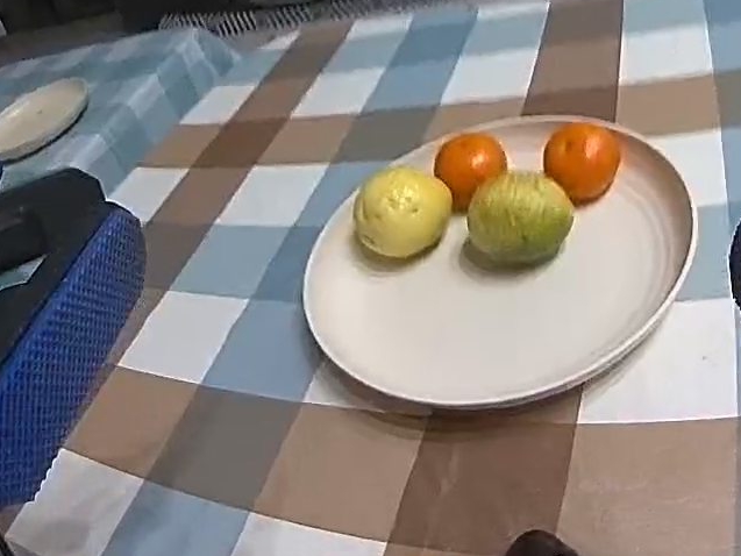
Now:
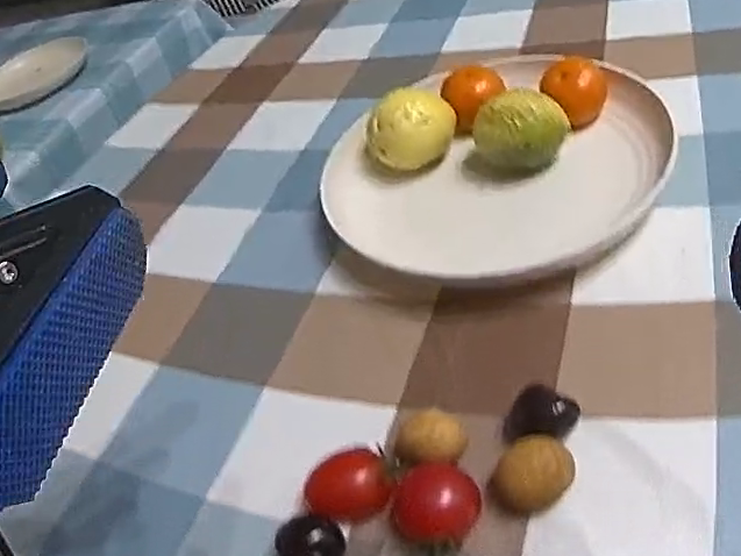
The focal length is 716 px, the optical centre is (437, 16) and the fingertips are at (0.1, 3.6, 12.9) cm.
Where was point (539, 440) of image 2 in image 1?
out of view
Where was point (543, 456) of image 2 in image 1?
out of view
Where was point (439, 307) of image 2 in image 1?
[432, 424]
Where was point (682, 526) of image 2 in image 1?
out of view
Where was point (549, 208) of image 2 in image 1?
[553, 310]
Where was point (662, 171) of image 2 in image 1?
[681, 260]
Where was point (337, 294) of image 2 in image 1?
[325, 405]
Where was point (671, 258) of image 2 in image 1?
[691, 366]
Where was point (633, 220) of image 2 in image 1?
[648, 327]
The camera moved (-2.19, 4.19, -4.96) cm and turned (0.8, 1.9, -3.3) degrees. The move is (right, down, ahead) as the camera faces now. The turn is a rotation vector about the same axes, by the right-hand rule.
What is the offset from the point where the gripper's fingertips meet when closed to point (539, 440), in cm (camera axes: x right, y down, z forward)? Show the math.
Match in image 1: out of view, so can't triangulate
Depth by eye ≈ 21.9 cm
Right of the camera ≈ 3.6 cm
Down from the camera ≈ 15.0 cm
From the fingertips = (right, down, depth) - fingertips = (3.6, 15.0, 21.9) - (0.1, 3.6, 12.9) = (3.5, 11.4, 9.0) cm
If I closed now, would that point be between the fingertips? no
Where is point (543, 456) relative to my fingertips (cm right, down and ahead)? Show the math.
Match in image 1: out of view, so can't triangulate
Depth by eye ≈ 21.0 cm
Right of the camera ≈ 3.6 cm
Down from the camera ≈ 15.1 cm
From the fingertips = (right, down, depth) - fingertips = (3.6, 15.1, 21.0) - (0.1, 3.6, 12.9) = (3.5, 11.5, 8.1) cm
If I closed now, would that point be between the fingertips? no
